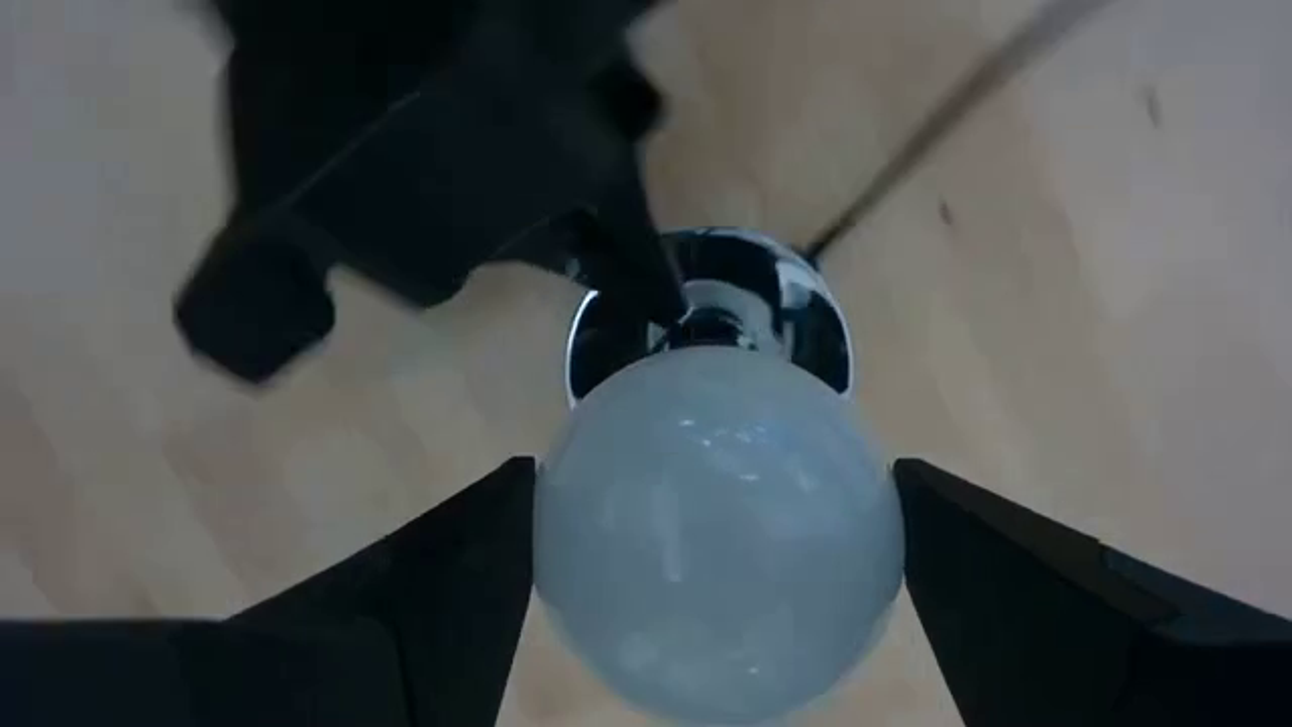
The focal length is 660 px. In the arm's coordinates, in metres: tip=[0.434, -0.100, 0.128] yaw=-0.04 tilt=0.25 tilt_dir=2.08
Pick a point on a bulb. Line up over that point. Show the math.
Bulb: at (719, 515)
Going straight down, the gripper lands at: (713, 478)
Gap right in the image ≈ 0.002 m
Gap up in the image ≈ 0.001 m
Image right, in the arm's axes = (cos(yaw), sin(yaw)) = (cos(-0.04), sin(-0.04)) = (0.999, -0.040)
Image up, in the arm's axes = (-sin(yaw), cos(yaw)) = (0.040, 0.999)
Move = gap right * image right + gap up * image up = 0.002 * (0.999, -0.040) + 0.001 * (0.040, 0.999) = (0.002, 0.001) m
Target = tip + move = (0.434, -0.100) + (0.002, 0.001) = (0.436, -0.099) m
Distance to move = sqrt(0.002^2 + 0.001^2) = 0.002 m
Lined up before moving (within 0.02 m)? 0.002 < 0.02, so yes
